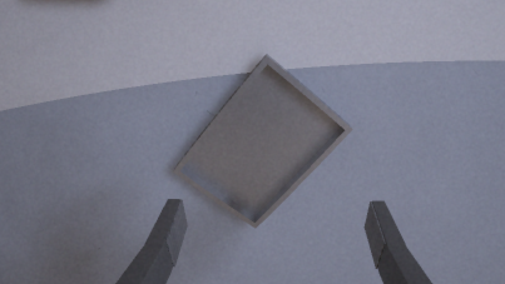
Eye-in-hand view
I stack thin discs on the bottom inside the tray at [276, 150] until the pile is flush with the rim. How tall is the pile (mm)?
9
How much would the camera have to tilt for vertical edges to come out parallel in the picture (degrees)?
69
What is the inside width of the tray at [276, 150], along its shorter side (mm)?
68
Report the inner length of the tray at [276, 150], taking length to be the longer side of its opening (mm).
96
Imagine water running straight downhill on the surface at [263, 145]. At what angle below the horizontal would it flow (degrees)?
0
